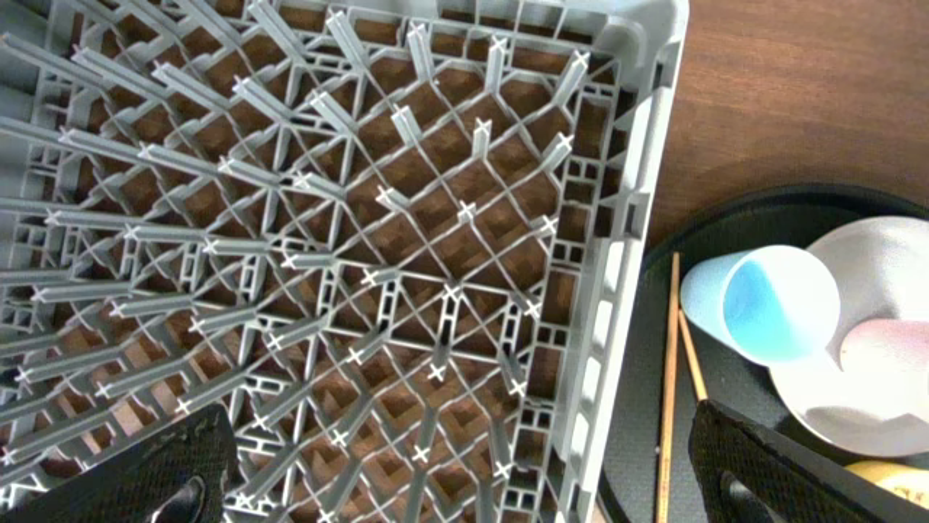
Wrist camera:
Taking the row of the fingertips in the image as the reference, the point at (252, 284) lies above it.
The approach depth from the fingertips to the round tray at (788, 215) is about 29.0 centimeters.
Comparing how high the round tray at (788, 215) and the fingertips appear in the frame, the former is higher.
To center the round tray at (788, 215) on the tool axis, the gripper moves 26.3 centimeters to the right and 6.1 centimeters down.
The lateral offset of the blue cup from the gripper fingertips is 22.3 centimeters to the right.
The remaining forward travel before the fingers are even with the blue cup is 23.8 centimeters.
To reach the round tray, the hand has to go right.
